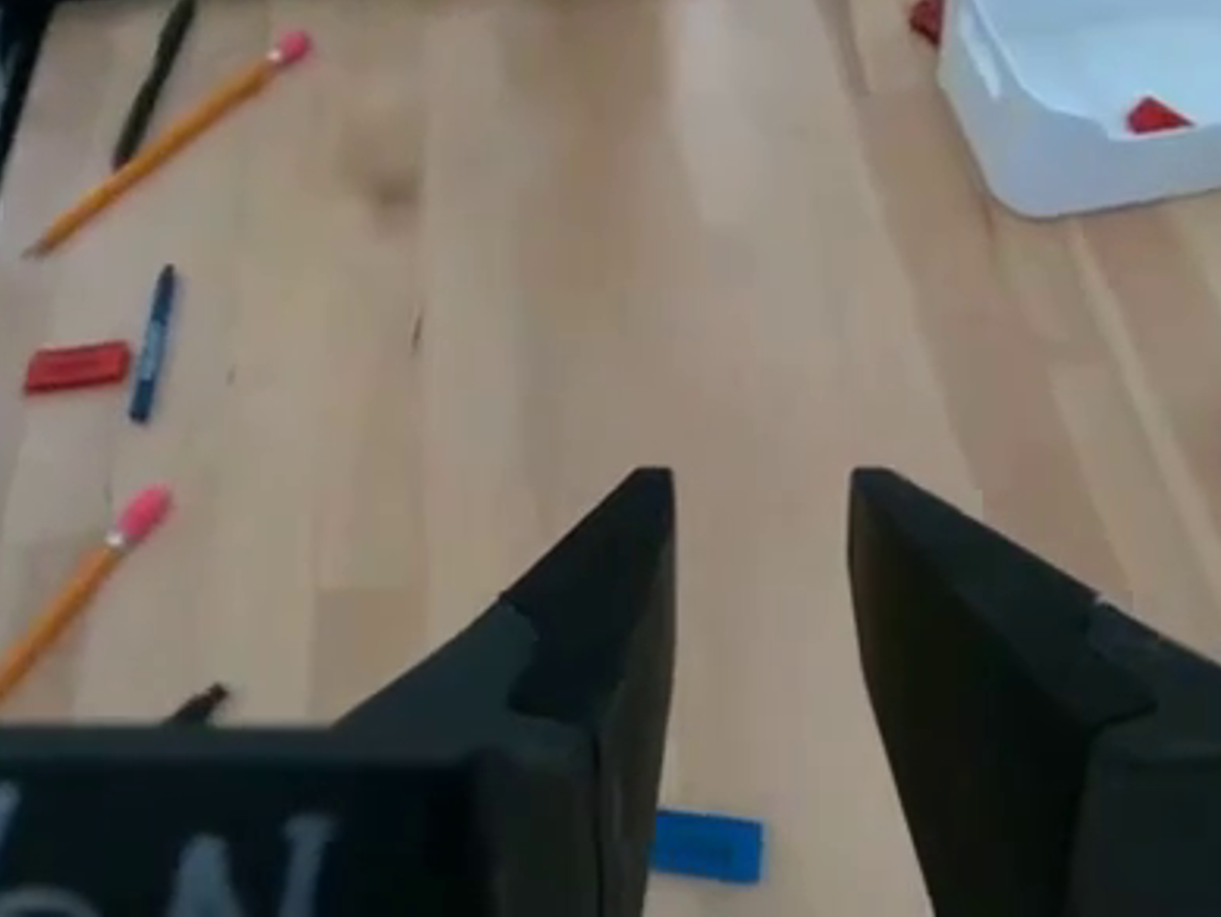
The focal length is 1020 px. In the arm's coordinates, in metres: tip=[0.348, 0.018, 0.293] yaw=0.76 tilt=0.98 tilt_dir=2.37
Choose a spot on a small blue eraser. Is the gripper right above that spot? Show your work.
Small blue eraser: at (707, 843)
Where the gripper would land: (729, 898)
Gap right in the picture ≈ -0.007 m
Gap up in the picture ≈ 0.017 m
Picture right, in the arm's axes = (cos(yaw), sin(yaw)) = (cos(0.76), sin(0.76)) = (0.725, 0.689)
Picture up, in the arm's axes = (-sin(yaw), cos(yaw)) = (-0.689, 0.725)
Move = gap right · picture right + gap up · picture up = -0.007 · (0.725, 0.689) + 0.017 · (-0.689, 0.725) = (-0.017, 0.008) m
Target = tip + move = (0.348, 0.018) + (-0.017, 0.008) = (0.331, 0.026) m
Length of the move = √((-0.017)² + 0.008²) = 0.019 m
Lined up (within 0.02 m)? 0.019 < 0.02, so yes
